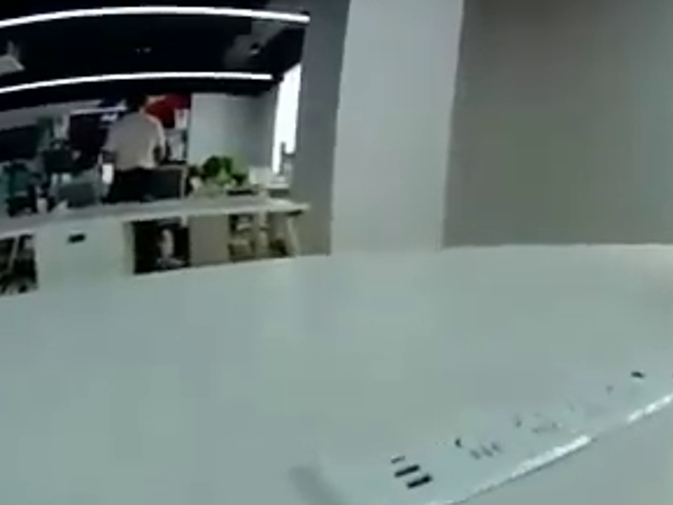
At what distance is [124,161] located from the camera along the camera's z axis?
10.771ft

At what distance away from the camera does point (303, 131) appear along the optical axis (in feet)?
9.210

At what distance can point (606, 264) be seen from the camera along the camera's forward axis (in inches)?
30.66

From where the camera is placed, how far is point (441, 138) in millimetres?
2626

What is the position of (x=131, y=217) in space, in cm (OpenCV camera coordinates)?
(-86.5, -16.4, 193.3)

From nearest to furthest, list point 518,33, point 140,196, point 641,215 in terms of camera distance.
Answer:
1. point 641,215
2. point 518,33
3. point 140,196

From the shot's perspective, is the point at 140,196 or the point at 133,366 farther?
the point at 140,196

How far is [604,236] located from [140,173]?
306.3 centimetres

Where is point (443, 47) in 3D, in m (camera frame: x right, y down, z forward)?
(0.509, -1.128, 2.504)

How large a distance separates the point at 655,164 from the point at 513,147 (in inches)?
41.79

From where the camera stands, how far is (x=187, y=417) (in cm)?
27.8

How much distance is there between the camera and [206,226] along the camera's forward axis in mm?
4344

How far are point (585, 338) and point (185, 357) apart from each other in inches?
13.48

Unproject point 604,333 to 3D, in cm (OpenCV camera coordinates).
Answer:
(24.4, 7.3, 40.2)

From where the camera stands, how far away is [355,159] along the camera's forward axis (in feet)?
8.120

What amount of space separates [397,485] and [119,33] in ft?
18.277

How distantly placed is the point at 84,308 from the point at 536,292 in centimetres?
54.7

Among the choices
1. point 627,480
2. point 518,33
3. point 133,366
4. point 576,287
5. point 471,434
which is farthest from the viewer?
point 518,33

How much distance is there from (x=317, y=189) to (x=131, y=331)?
2.227m

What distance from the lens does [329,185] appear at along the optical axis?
8.215 ft

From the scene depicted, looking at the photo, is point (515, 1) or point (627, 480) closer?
point (627, 480)

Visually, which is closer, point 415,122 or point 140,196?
point 415,122

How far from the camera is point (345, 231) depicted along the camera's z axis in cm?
253.2
